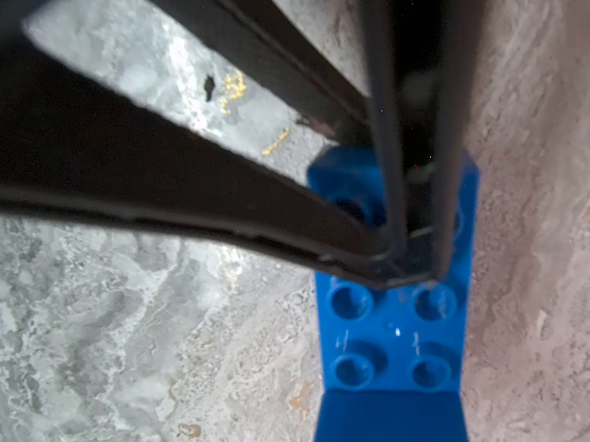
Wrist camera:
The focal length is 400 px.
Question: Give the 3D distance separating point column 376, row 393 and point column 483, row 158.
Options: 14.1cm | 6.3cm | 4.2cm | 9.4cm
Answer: 6.3cm

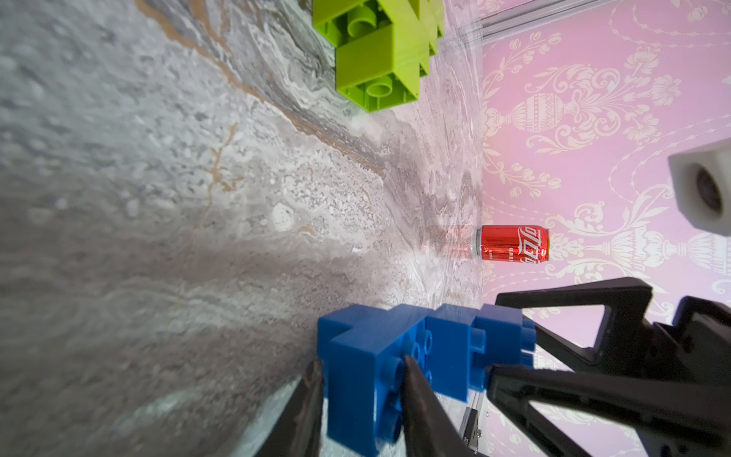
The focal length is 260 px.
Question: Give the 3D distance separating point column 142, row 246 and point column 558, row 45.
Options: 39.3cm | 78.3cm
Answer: 78.3cm

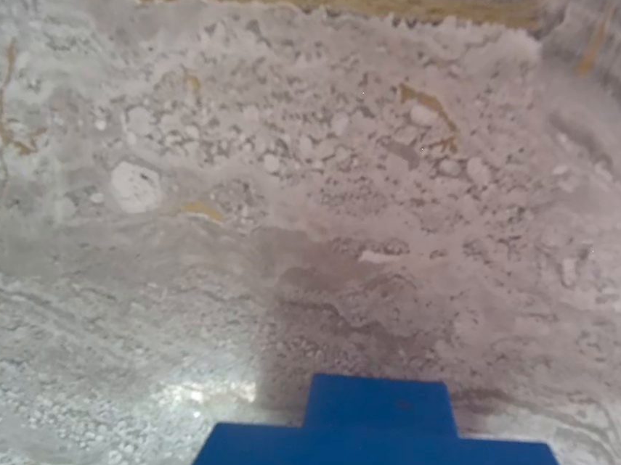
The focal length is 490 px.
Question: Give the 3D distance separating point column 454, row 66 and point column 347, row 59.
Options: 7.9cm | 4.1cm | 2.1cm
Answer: 2.1cm

